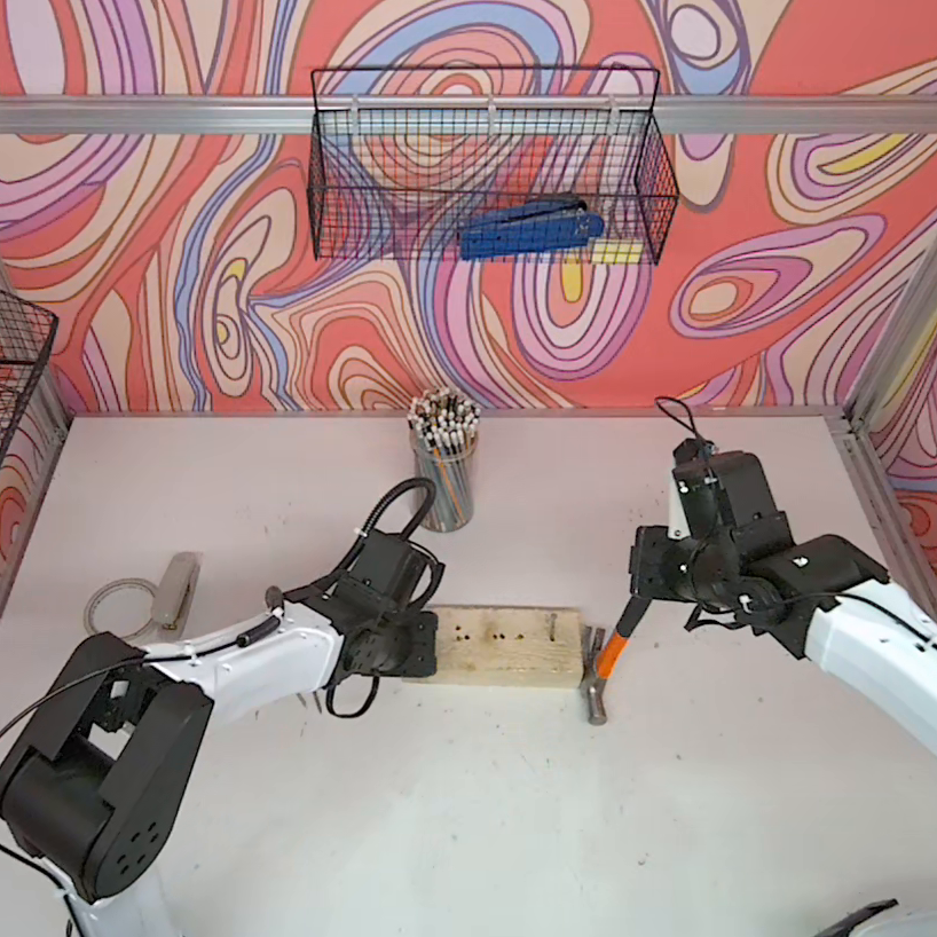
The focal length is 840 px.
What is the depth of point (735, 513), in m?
0.630
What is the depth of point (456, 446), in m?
0.978
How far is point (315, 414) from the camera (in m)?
1.261
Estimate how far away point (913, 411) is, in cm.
115.3
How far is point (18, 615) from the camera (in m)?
1.024
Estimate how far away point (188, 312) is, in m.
1.132
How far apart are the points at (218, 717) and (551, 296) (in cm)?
77.8
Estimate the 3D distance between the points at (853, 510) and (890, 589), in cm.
62.8
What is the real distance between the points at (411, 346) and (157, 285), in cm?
35.0
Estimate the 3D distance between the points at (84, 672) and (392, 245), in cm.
72.5
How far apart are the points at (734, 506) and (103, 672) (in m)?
0.453
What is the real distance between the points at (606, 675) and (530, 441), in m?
0.449
